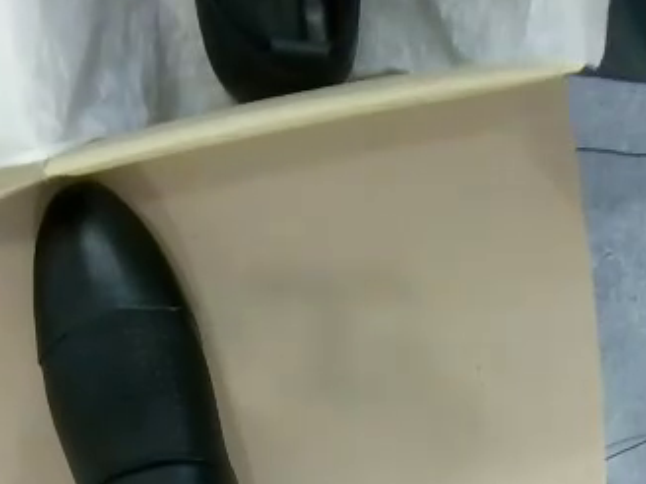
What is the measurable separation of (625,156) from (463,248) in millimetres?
1144

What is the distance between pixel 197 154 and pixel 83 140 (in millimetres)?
120

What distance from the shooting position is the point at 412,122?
0.382 metres

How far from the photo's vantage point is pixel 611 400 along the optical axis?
56.66 inches

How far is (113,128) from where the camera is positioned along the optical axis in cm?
26.7

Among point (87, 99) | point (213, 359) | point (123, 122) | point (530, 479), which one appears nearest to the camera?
point (87, 99)

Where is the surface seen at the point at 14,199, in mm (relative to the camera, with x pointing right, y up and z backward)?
(-163, 24, -356)

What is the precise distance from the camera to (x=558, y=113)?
39.5 cm

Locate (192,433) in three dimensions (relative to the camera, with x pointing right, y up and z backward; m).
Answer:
(-0.060, -0.088, -0.317)

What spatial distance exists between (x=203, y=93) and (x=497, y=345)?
217 millimetres

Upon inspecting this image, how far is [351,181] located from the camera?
382mm

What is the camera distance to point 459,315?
40.1 cm

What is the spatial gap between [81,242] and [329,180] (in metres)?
0.133

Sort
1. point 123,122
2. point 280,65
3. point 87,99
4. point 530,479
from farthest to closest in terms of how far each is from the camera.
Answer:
point 530,479 > point 280,65 > point 123,122 > point 87,99

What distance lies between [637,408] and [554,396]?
120.3cm

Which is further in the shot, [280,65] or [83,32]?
[280,65]

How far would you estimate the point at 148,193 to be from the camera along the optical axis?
365 millimetres

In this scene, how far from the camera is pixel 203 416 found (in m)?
0.327

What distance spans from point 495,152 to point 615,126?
1.119m

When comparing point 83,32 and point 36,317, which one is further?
point 36,317

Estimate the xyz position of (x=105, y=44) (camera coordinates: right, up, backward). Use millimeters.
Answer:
(-88, 82, -279)

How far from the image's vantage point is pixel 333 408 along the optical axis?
0.397m

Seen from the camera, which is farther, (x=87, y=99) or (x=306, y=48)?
(x=306, y=48)
